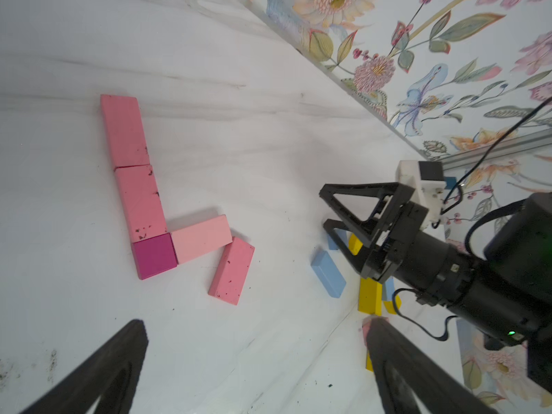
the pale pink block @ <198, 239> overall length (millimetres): 58
